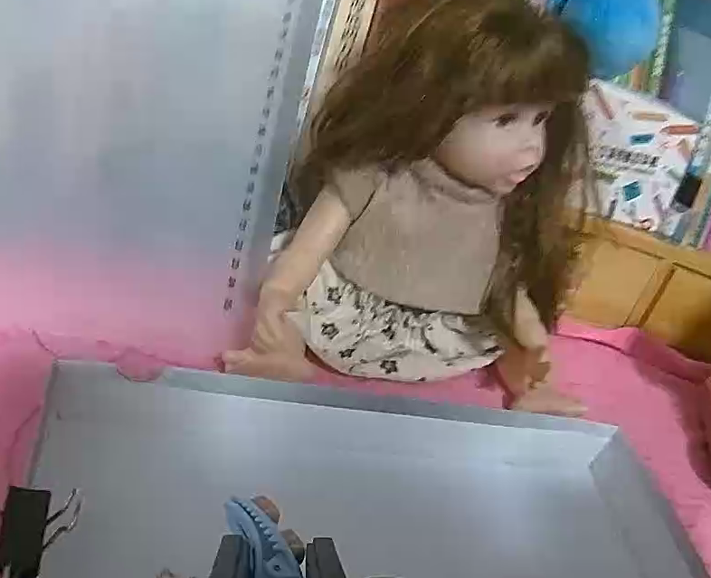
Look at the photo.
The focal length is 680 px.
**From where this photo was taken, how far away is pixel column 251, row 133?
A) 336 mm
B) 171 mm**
A

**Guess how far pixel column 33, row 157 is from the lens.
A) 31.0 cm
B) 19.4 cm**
A

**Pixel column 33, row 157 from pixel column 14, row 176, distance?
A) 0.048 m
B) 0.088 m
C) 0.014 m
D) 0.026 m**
C

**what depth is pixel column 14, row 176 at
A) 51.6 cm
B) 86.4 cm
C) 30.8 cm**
C

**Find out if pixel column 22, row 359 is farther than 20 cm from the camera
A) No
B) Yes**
B

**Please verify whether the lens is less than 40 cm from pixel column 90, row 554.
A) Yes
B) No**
A

